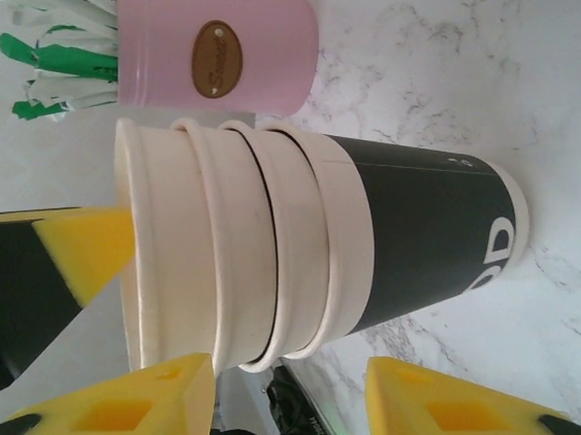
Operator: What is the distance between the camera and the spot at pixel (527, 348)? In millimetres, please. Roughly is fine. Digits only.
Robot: 185
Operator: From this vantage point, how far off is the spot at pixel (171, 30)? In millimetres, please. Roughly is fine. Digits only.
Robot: 289
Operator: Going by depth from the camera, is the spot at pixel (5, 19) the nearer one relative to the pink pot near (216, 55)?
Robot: no
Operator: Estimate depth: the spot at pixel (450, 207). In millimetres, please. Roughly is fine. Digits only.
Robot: 144
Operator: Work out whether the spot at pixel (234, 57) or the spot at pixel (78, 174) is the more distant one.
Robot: spot at pixel (78, 174)
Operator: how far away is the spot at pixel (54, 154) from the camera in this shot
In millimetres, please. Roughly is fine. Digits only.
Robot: 458
